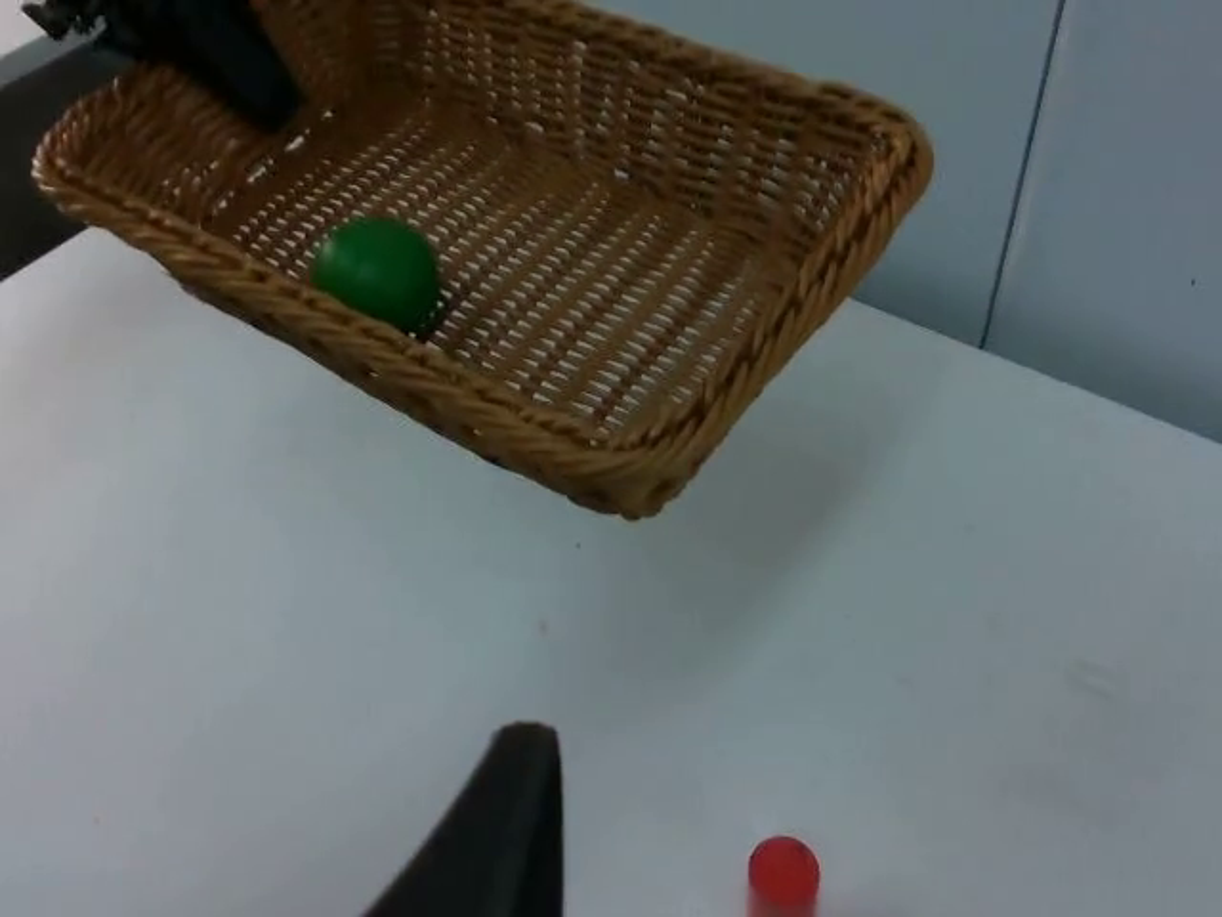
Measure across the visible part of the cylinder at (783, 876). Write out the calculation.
True span ≈ 2.8 cm
Opposite edges: (749, 876), (820, 876)
Span in pixels = 820 − 749 = 71 px
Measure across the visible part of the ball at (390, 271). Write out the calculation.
True span ≈ 4.7 cm
Opposite edges: (323, 241), (441, 295)
Span in pixels = √((441 − 323)² + (295 − 241)²) = 130 px
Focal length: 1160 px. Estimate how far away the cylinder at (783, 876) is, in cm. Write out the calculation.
Depth = focal length × true span ÷ span in pixels = 1160 × 2.8 ÷ 71 = 45.7 cm
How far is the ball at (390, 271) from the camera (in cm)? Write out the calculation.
Depth = focal length × true span ÷ span in pixels = 1160 × 4.7 ÷ 130 = 41.9 cm
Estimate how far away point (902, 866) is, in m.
0.532
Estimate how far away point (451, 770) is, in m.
0.577
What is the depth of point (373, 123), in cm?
51.8
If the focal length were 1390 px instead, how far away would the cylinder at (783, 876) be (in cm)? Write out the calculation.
Depth = focal length × true span ÷ span in pixels = 1390 × 2.8 ÷ 71 = 54.8 cm
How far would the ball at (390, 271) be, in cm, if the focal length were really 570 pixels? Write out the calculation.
Depth = focal length × true span ÷ span in pixels = 570 × 4.7 ÷ 130 = 20.6 cm
